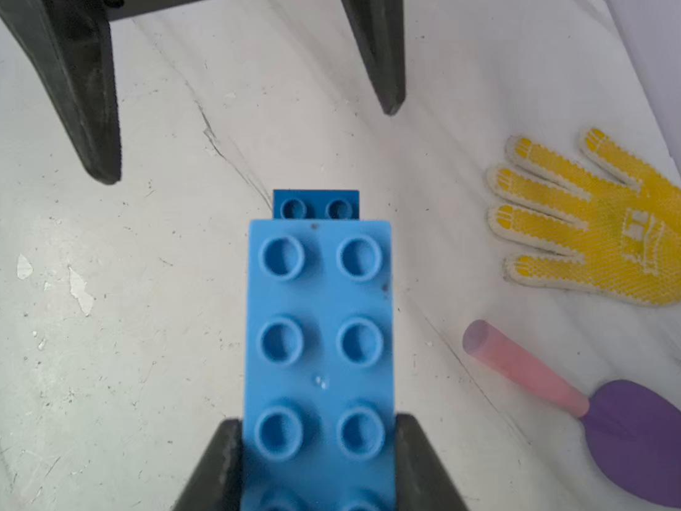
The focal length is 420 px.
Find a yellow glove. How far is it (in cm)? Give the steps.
Pixel: (626, 239)
Opposite edges: (614, 296), (638, 158)
Apparent size = sqrt((638 - 614)^2 + (296 - 158)^2) = 140 px
True size ≈ 12.7 cm
Depth = focal length * true size / apparent size = 420 * 12.7 / 140 = 38.1 cm
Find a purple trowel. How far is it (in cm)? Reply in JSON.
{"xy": [651, 450], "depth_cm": 30.6}
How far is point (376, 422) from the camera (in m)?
0.084
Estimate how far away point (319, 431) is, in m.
0.086
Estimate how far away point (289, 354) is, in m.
0.088
